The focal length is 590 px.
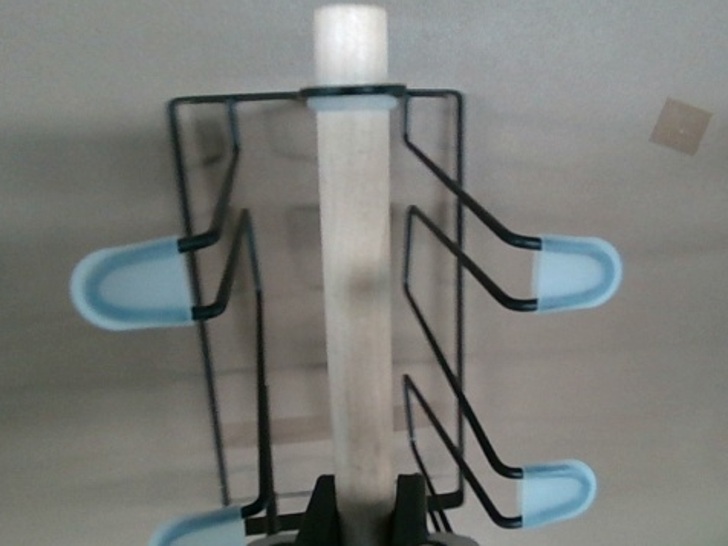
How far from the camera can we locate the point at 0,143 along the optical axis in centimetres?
28.0

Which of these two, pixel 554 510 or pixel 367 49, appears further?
pixel 554 510

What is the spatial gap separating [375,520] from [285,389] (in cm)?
20.9

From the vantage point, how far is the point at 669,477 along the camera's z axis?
39.3cm

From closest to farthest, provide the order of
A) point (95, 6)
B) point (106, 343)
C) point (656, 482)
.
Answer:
point (95, 6)
point (106, 343)
point (656, 482)

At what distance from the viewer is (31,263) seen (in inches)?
11.85

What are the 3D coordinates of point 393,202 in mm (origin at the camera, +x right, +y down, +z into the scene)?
(16, -36, 305)

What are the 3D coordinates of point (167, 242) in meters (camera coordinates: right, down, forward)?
(-0.042, -0.006, 0.129)

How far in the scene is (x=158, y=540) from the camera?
15.1 centimetres

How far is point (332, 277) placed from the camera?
123mm

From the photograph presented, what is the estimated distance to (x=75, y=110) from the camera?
0.912 ft

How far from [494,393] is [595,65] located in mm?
192

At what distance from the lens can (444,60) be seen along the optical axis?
283 millimetres

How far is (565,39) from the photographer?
0.934ft

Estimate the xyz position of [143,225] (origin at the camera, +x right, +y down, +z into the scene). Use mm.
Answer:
(-108, -23, 299)

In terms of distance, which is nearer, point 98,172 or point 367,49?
point 367,49

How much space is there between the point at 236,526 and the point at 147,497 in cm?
23.2

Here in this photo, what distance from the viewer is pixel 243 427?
0.34 metres

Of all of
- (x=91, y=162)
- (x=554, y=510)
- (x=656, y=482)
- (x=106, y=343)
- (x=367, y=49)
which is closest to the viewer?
(x=367, y=49)

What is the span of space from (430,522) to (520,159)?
0.22 meters

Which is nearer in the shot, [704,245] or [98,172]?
[98,172]

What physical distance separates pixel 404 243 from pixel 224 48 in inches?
5.00

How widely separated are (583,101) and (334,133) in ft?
0.74
